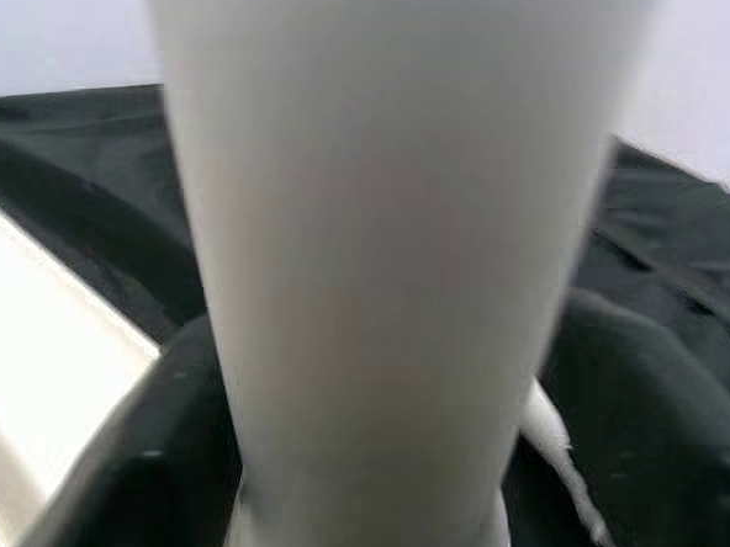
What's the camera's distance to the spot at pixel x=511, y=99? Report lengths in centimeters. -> 5
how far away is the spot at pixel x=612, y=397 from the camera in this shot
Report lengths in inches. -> 3
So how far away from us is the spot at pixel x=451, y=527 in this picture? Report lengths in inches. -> 3
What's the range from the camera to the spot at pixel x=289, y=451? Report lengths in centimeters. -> 6
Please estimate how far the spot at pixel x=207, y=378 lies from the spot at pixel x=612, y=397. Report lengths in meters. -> 0.05
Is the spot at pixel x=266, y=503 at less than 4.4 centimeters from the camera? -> no
